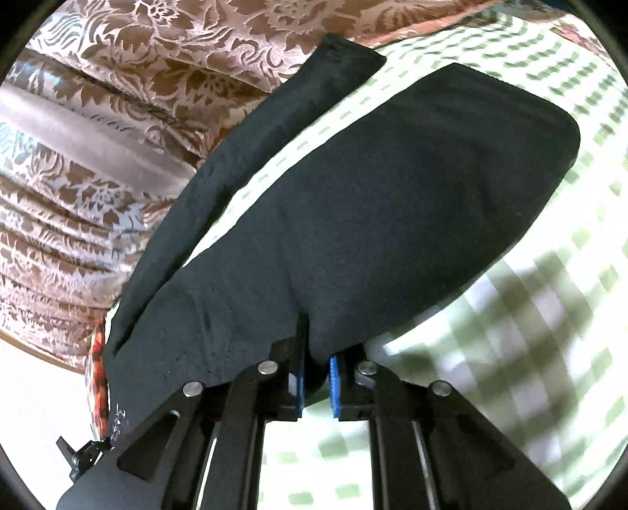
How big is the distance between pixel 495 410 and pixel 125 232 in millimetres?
652

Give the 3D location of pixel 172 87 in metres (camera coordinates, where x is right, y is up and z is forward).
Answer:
(-0.235, 0.291, 0.270)

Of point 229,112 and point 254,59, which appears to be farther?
point 229,112

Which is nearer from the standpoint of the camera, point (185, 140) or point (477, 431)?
point (477, 431)

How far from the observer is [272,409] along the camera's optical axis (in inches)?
2.66

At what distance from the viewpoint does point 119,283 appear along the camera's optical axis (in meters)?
0.547

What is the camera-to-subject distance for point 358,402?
70 millimetres

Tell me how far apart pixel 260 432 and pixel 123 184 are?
52.1 centimetres

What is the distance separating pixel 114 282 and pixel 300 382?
736 millimetres

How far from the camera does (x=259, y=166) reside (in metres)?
0.265

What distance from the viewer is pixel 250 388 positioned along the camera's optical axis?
6.7 centimetres

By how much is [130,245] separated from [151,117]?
32.4 cm

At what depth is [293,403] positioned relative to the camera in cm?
6.8

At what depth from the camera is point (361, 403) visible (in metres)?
0.069

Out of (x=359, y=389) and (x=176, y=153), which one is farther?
(x=176, y=153)

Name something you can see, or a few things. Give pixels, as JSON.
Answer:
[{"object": "pants", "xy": [393, 203]}]

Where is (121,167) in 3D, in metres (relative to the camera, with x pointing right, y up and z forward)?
(-0.368, 0.180, 0.324)

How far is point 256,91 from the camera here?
35.2 centimetres
